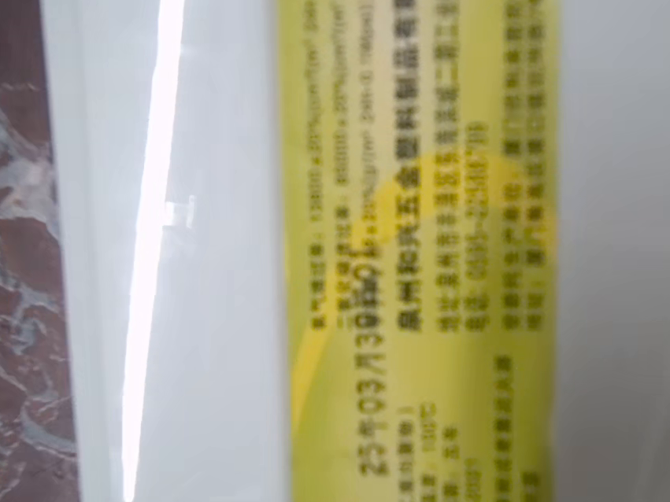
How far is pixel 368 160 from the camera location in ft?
0.184

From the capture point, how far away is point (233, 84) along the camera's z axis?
0.189ft

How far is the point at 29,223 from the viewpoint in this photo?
0.460ft

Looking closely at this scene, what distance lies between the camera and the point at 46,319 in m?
0.139

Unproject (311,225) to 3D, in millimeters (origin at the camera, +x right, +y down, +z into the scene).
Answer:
(-2, -2, 56)

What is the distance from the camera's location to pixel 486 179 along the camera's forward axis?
5.5 centimetres

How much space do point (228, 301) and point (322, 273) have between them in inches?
0.41

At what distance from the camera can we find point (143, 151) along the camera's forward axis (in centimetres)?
5.8

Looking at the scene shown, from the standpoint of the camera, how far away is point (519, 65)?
0.055 m

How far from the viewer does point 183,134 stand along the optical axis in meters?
0.058

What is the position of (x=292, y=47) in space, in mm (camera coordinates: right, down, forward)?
(-4, -19, 57)

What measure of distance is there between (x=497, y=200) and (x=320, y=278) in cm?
2.0

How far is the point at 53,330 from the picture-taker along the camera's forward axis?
0.139 metres

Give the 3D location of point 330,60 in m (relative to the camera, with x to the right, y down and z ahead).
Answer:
(0.000, -0.018, 0.056)

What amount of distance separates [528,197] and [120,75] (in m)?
0.044

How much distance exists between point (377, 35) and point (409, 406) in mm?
36
